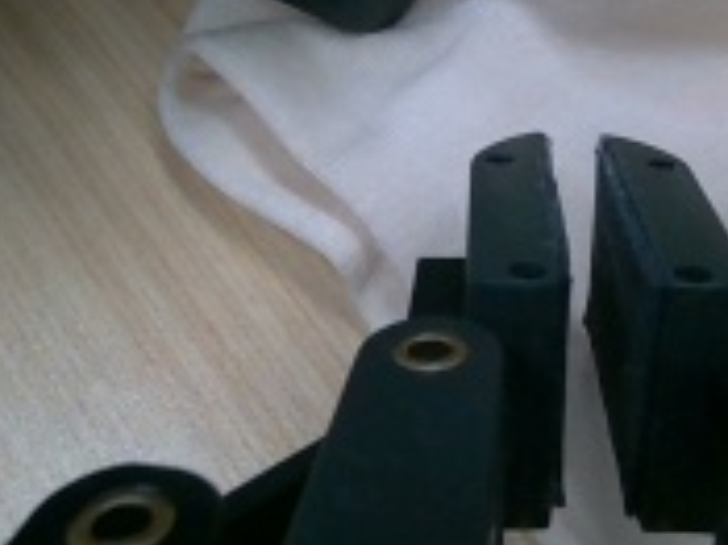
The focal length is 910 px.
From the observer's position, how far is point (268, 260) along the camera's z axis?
0.135 meters

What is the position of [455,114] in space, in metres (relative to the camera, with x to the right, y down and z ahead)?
(0.012, -0.021, 0.117)

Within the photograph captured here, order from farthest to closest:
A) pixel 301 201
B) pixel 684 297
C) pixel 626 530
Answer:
pixel 301 201, pixel 626 530, pixel 684 297

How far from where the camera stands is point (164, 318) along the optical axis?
13.5 cm

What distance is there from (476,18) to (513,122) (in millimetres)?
20

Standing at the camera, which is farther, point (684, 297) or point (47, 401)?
point (47, 401)

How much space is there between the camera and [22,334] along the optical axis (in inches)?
5.47

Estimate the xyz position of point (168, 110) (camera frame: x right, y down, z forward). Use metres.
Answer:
(-0.031, -0.027, 0.151)

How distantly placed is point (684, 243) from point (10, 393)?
98mm

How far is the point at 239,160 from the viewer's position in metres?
0.138

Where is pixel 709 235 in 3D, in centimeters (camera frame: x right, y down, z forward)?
(3.0, -0.3, 7.6)

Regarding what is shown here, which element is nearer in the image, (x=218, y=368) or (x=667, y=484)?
(x=667, y=484)

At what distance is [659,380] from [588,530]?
0.031m

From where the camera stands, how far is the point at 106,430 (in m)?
0.129

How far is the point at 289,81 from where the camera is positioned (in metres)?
0.135

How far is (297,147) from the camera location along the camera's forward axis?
128mm

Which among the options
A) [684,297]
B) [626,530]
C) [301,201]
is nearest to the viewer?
[684,297]

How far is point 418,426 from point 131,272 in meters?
0.088

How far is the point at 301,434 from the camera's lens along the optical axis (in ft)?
0.400

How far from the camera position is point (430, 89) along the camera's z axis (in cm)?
12.0

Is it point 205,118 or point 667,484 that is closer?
point 667,484

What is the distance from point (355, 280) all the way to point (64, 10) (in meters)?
0.086
